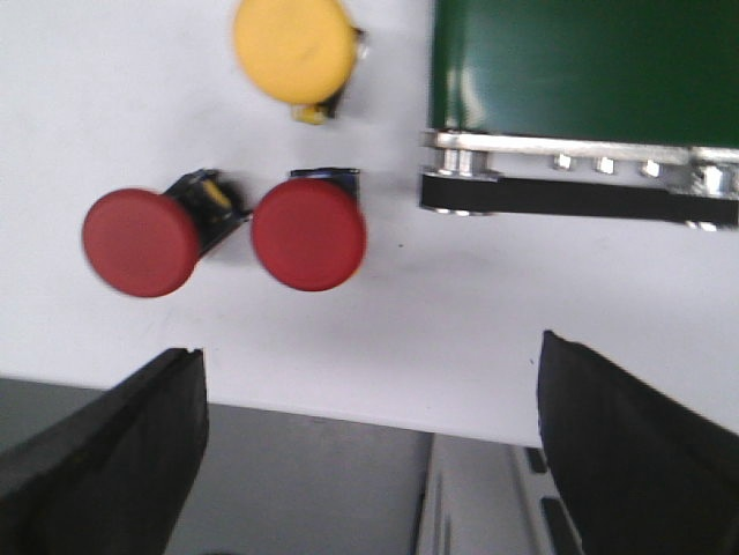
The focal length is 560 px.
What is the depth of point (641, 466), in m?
0.081
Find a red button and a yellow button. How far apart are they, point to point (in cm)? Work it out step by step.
Red button: at (140, 237), depth ≈ 18.7 cm
Yellow button: at (296, 45), depth ≈ 17.3 cm
Difference in the image plane ≈ 7.9 cm
Depth difference = 18.7 − 17.3 = 1.4 cm
Total distance = √(difference in the image plane² + depth difference²) = √(7.9² + 1.4²) = 8.0 cm
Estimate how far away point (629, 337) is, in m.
0.261
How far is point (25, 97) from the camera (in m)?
0.255
